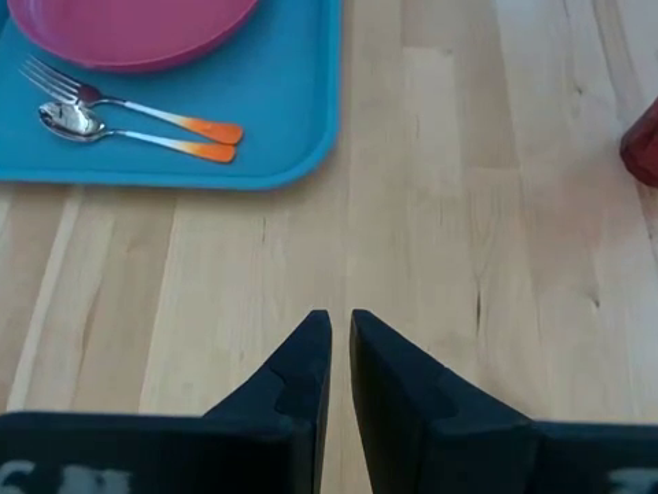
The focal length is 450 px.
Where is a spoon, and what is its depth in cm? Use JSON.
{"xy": [70, 121], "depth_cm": 37.6}
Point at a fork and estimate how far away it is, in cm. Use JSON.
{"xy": [65, 88], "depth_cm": 40.5}
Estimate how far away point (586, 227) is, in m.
0.356
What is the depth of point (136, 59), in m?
0.412
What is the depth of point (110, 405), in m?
0.308
